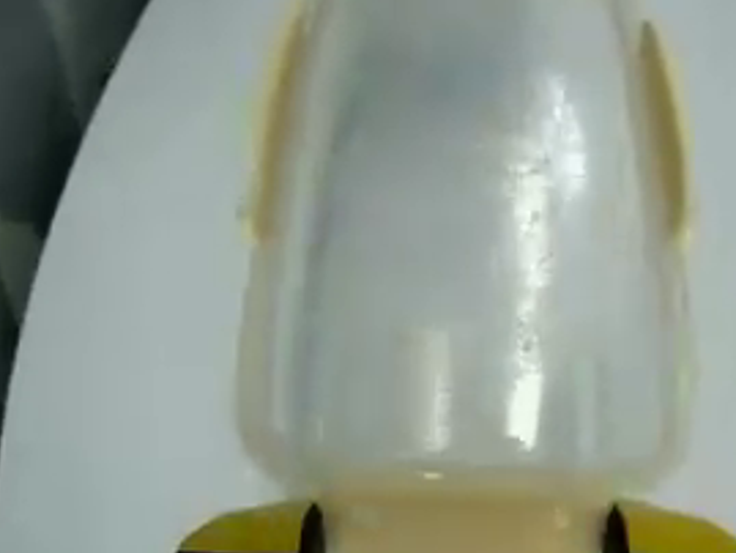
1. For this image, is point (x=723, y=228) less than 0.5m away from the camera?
Yes.
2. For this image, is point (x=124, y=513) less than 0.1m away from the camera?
No.
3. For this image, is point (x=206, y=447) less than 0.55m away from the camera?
Yes.
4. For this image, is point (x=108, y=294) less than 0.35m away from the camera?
Yes.
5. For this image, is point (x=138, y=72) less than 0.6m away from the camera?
Yes.
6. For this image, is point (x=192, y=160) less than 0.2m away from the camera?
No.
